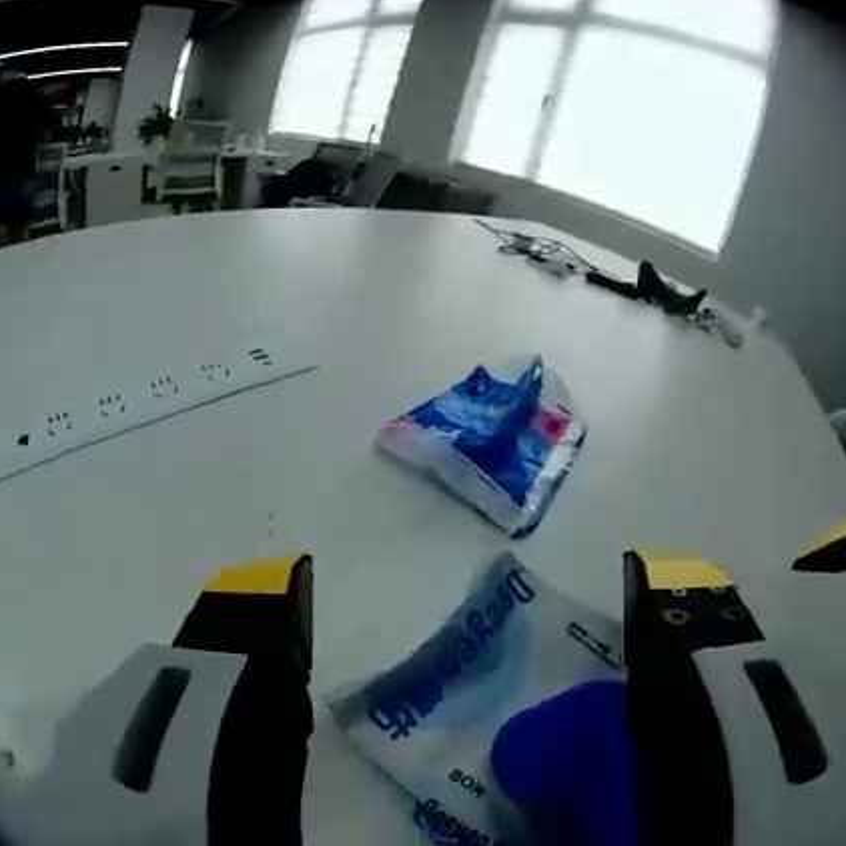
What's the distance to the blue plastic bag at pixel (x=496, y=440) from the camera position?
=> 10.1 in
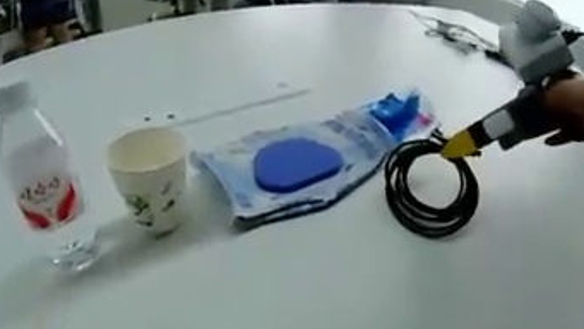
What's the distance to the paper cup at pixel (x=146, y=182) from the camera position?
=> 11.0 in
